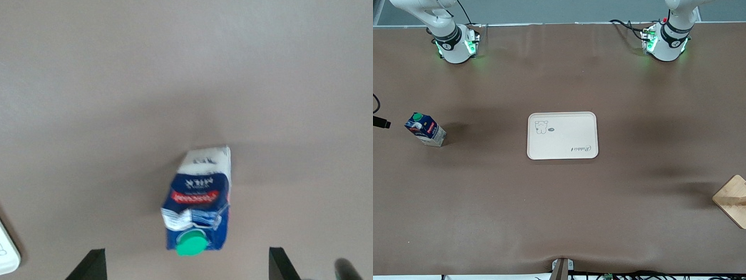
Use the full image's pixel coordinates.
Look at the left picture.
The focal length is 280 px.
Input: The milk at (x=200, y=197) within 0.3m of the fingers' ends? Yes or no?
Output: yes
